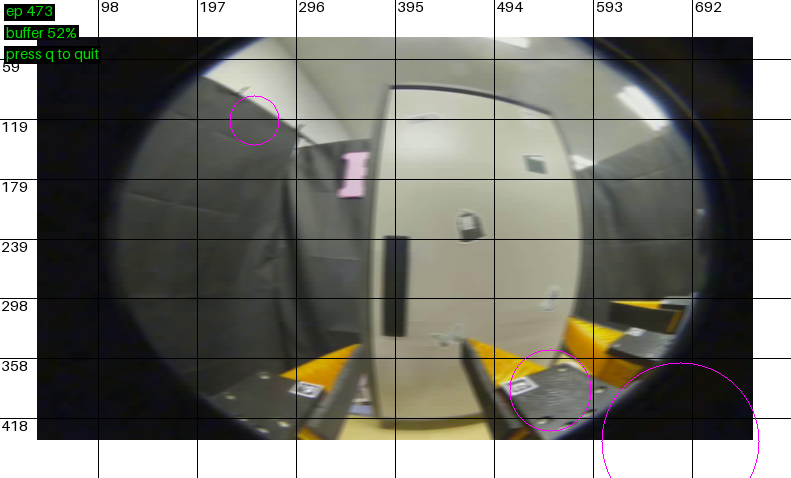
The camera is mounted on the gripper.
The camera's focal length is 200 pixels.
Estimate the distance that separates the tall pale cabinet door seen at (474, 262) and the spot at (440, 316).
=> 10.1 centimeters
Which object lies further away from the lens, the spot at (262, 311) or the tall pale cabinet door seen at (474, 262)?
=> the spot at (262, 311)
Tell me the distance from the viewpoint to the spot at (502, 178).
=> 26.0 centimeters
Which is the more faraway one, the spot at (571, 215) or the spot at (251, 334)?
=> the spot at (251, 334)
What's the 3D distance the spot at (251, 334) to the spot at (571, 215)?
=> 122.2 centimeters
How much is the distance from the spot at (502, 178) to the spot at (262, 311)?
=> 108.9 centimeters
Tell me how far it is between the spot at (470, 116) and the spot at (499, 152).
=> 9.7 centimeters
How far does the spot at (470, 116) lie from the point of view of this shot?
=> 27.3 centimeters
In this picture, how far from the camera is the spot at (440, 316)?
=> 25.9 centimeters
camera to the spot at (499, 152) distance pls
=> 26.3 centimeters
